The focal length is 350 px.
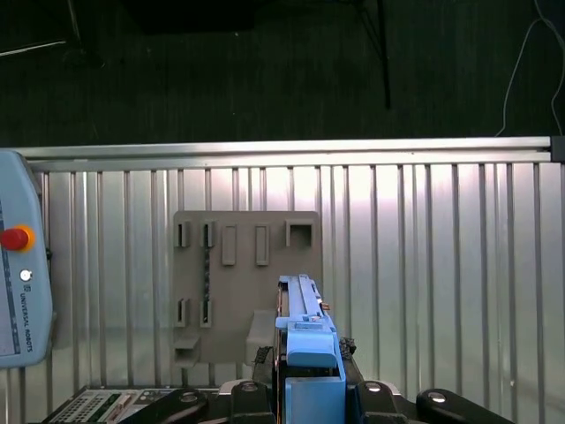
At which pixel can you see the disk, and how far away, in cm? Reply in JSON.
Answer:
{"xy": [304, 330], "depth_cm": 13.7}

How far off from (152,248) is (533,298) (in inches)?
21.96

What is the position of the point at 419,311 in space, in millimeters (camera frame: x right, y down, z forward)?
(198, 138, 503)

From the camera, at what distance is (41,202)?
1.632 feet

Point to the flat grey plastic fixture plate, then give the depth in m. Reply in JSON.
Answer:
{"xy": [243, 266], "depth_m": 0.491}

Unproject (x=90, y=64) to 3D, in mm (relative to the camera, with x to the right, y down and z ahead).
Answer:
(-741, -582, 1333)

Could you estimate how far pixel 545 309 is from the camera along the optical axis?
501 millimetres

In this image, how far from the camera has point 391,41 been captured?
1.324 meters

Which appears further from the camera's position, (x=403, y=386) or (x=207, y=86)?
(x=207, y=86)

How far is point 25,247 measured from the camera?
1.520 ft

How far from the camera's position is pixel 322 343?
0.419ft

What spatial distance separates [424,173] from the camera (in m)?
0.504

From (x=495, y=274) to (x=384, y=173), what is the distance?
21.8 centimetres

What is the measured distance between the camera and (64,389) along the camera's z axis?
1.651 feet

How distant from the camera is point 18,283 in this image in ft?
1.527

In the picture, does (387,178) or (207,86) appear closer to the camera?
(387,178)

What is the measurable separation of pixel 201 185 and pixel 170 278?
5.55 inches

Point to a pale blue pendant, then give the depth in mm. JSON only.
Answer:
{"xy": [18, 266], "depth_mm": 465}

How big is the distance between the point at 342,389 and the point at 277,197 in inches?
15.60
